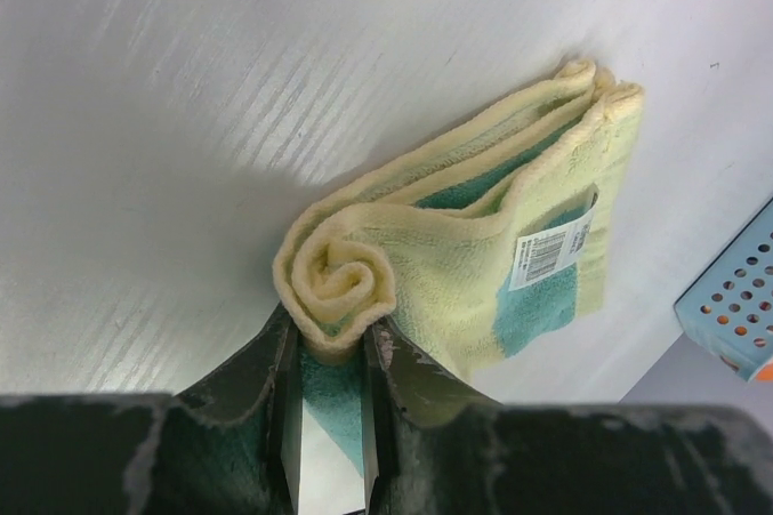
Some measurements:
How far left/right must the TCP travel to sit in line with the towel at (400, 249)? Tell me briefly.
Close to 0.020 m right.
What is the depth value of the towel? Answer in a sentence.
The depth is 0.145 m.
